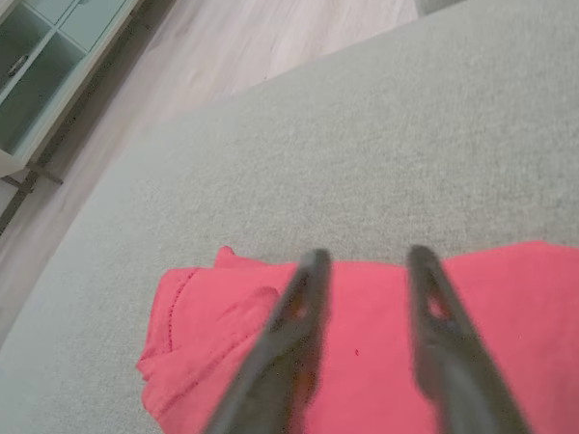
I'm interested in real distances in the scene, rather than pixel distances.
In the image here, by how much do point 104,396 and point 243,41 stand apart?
57.11 inches

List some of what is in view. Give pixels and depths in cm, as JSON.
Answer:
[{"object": "garment", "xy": [537, 340], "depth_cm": 12.3}]

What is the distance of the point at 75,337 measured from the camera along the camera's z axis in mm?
393

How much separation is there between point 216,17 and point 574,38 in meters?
1.87

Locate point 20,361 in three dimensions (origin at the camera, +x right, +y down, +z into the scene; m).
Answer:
(-0.236, 0.128, 0.453)

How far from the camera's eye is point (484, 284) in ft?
0.46

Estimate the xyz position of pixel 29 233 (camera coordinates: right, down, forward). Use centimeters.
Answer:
(-96.4, 6.4, 192.9)

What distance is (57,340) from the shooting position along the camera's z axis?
1.359ft

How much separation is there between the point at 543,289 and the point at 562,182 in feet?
0.21

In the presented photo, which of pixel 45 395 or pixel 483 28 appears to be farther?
pixel 45 395

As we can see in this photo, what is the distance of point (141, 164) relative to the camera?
1.712 ft

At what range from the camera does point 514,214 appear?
179mm

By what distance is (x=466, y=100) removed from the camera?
23.7 centimetres

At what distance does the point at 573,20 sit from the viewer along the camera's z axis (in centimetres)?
22.1

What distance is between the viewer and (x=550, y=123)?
0.627 ft

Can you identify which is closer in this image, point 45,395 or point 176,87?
point 45,395

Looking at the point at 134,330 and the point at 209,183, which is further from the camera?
the point at 209,183

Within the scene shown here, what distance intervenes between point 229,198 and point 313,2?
123.7cm
